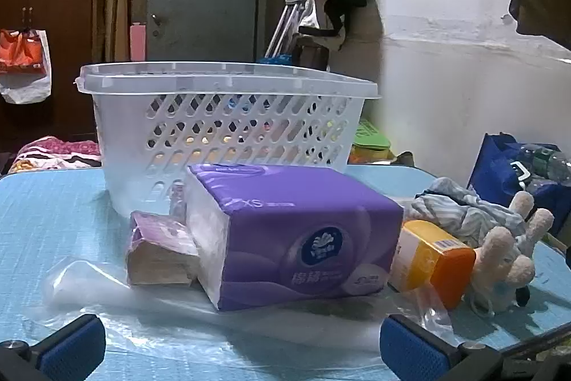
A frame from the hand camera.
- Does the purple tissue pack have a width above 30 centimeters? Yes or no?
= no
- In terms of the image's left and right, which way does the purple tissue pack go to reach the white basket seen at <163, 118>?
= left
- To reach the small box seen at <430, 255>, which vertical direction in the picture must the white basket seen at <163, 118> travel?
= down
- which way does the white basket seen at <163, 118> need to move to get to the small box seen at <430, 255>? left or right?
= right
